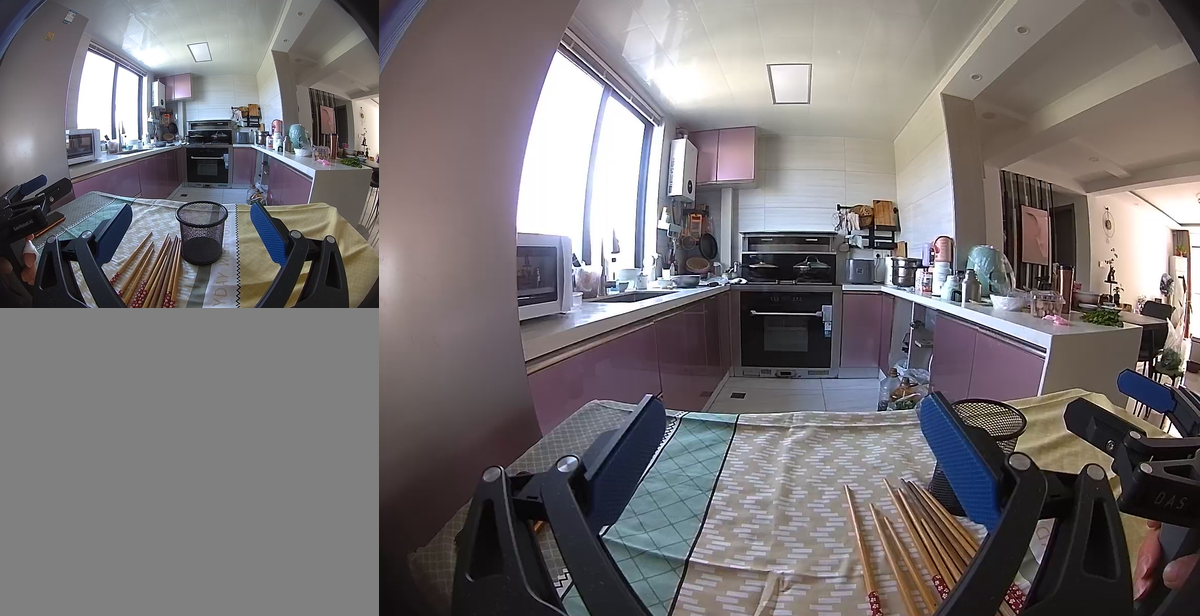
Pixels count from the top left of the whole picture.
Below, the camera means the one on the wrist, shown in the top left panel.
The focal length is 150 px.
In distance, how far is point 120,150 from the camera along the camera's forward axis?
1655 millimetres

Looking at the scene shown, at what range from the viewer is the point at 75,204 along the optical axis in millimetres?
404

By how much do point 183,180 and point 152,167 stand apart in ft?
3.782

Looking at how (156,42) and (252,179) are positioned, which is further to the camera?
(252,179)

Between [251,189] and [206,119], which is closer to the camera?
[251,189]

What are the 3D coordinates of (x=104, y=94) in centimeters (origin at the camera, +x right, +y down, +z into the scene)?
(-114.5, -92.2, 152.9)

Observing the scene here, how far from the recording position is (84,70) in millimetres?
1097

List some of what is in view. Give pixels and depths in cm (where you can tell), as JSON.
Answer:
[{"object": "flat square lamp", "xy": [199, 52], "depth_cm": 174.8}, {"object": "big bright window", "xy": [107, 99]}, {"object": "pale tile floor", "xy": [204, 193], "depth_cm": 233.8}, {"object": "black oven", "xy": [207, 166], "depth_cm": 251.8}]

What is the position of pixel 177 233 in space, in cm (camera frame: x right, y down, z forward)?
(-3.1, 16.3, 31.0)

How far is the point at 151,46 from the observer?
1517mm

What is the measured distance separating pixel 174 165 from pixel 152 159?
0.727 metres

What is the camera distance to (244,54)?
66.72 inches

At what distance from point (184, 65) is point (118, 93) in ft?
4.154

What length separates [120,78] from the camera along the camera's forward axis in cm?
177.1

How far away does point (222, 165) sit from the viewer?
8.035ft

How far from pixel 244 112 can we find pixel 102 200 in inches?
111.05

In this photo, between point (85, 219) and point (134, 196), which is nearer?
point (85, 219)

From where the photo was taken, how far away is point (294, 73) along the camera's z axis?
193.4 cm
